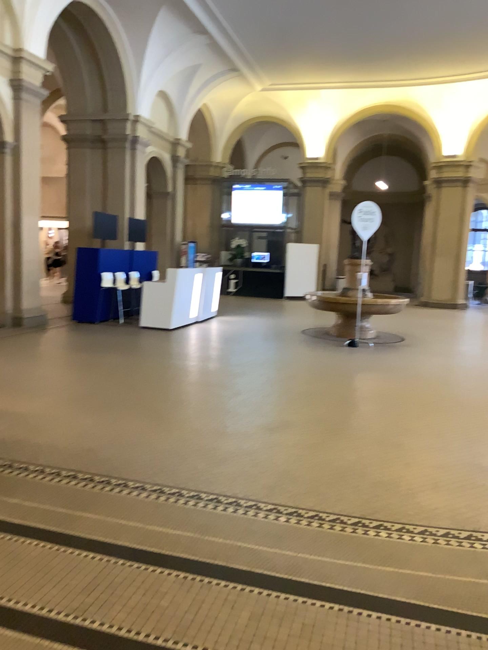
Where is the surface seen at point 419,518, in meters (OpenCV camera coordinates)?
(1.04, 1.18, 3.20)

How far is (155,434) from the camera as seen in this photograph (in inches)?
173

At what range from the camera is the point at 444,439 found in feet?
15.0

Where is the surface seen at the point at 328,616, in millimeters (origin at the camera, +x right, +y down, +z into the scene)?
(360, 1271, 2299)

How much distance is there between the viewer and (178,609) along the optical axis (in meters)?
2.29

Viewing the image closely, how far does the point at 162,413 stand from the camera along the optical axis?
488cm

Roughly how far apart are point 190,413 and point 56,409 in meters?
1.19

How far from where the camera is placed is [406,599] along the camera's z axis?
2436 mm

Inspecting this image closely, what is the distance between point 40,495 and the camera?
129 inches

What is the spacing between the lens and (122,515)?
3072 mm

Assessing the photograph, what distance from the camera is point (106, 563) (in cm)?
259

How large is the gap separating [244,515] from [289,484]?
0.55 metres

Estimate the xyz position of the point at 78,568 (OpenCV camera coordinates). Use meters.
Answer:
(-0.77, 1.18, 2.54)

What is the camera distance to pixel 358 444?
439 centimetres

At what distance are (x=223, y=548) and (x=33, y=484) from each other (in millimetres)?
1373

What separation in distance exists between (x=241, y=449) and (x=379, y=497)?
1.15m
